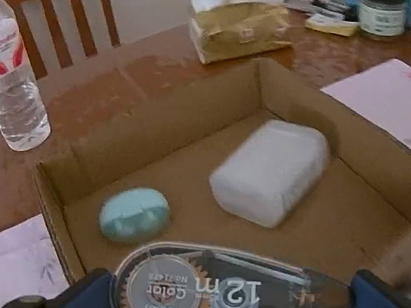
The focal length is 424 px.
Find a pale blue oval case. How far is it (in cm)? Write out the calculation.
Position in the image: (134, 215)
Opposite edges: (99, 225), (169, 207)
Apparent span = √((169 − 99)² + (225 − 207)²) = 72 px
Physical span ≈ 5.9 cm
Depth = focal length × physical span ÷ apparent span = 424 × 5.9 ÷ 72 = 34.7 cm
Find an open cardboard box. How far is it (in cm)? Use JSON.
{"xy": [397, 157], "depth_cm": 30.5}
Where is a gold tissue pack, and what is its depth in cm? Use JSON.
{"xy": [238, 29], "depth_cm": 53.6}
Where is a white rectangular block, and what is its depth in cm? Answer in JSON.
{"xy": [270, 172], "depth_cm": 31.9}
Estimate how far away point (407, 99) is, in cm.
46.6
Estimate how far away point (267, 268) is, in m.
0.142
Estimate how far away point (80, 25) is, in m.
1.114
